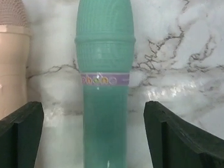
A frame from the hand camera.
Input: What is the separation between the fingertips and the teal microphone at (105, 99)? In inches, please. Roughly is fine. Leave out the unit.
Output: 1
